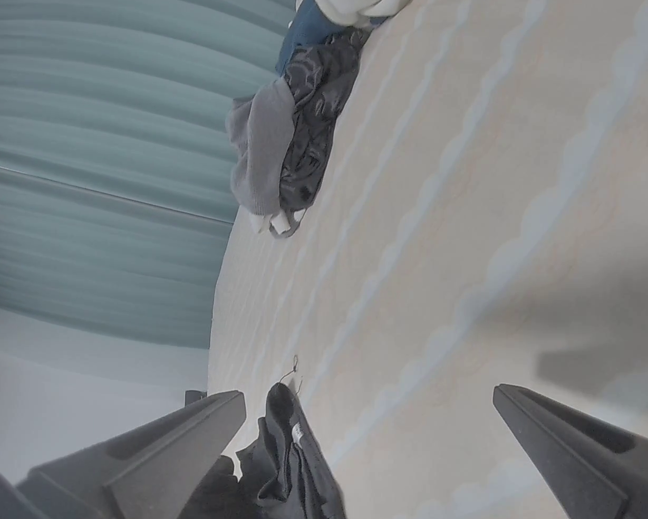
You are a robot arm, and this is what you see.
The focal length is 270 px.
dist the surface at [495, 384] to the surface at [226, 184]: 1801 millimeters.
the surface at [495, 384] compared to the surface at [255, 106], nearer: The surface at [495, 384].
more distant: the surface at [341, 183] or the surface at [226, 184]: The surface at [226, 184].
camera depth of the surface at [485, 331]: 115 millimeters.
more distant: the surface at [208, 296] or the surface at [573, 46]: The surface at [208, 296].
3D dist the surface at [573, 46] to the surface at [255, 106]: 352 millimeters.
